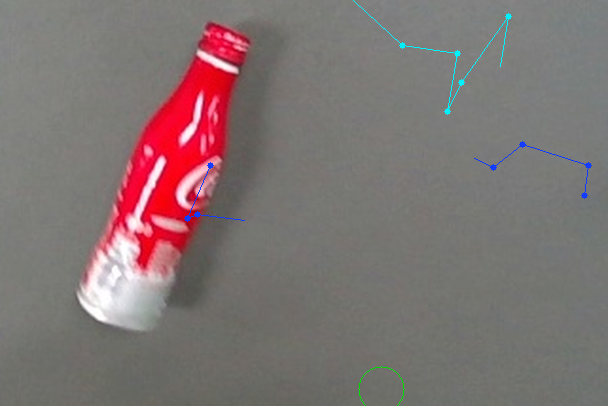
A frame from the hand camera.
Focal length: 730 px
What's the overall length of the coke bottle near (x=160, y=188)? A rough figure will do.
0.19 m

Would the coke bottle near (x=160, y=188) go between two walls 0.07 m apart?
Yes

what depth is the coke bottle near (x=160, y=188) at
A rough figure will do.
0.41 m

